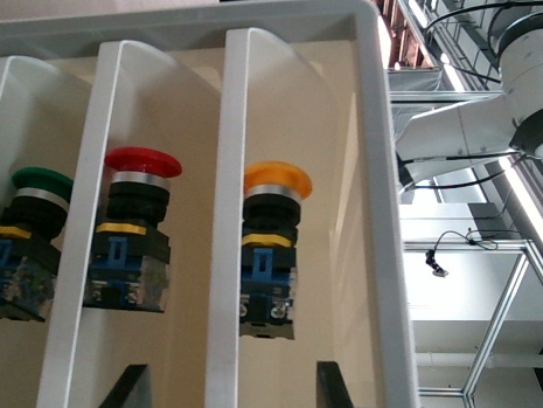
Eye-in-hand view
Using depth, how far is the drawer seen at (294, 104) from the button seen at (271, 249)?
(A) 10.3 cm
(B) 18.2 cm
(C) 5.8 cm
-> (A)
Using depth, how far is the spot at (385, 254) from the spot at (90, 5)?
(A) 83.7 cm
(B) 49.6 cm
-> (B)
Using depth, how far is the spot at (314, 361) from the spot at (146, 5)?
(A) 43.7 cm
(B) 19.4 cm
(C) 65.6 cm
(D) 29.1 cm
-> (C)
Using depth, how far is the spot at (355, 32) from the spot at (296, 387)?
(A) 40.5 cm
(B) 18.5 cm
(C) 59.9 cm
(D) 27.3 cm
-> (B)
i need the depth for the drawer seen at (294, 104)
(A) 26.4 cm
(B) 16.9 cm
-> (A)
